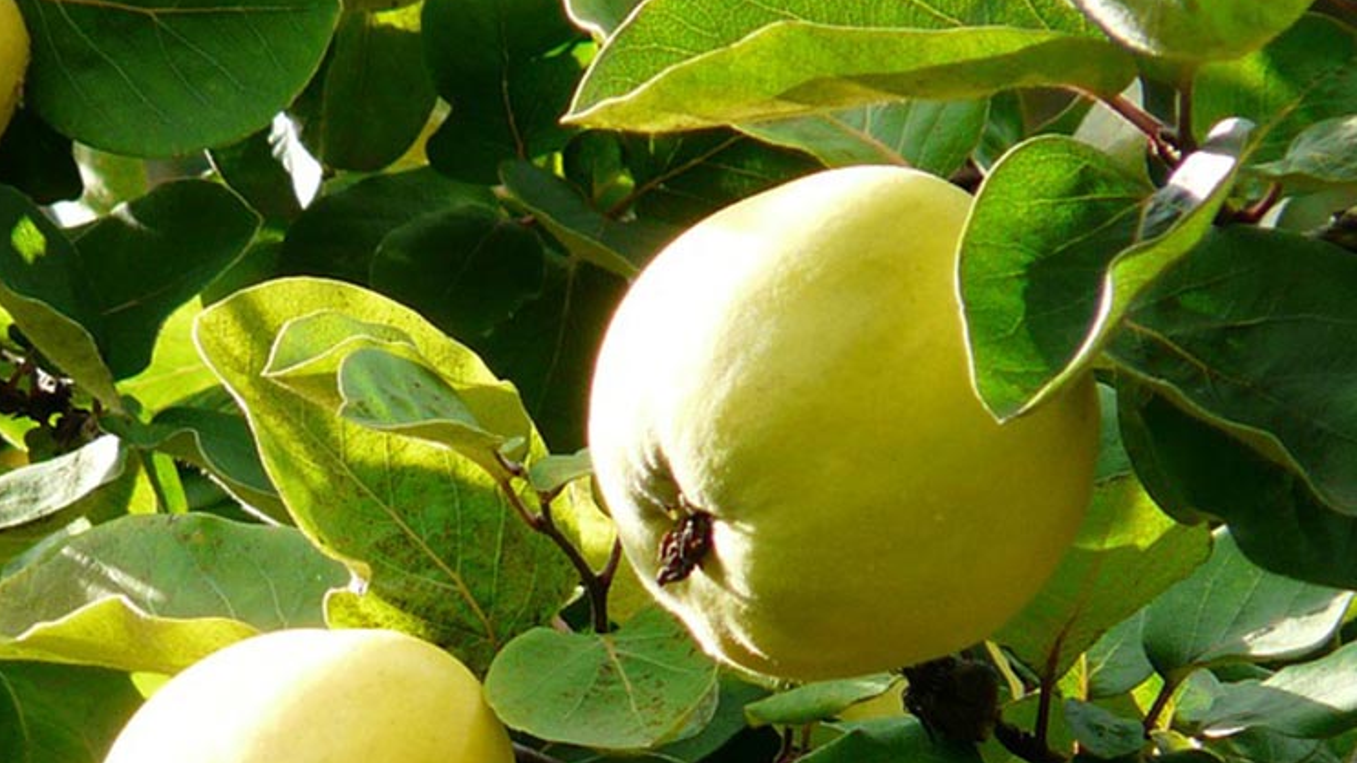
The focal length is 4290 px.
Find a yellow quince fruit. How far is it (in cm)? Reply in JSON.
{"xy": [829, 434], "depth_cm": 65.2}
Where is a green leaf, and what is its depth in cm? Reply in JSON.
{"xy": [849, 22], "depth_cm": 66.7}
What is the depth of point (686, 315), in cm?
67.0
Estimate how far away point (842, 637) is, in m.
0.670
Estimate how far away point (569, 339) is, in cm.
91.8
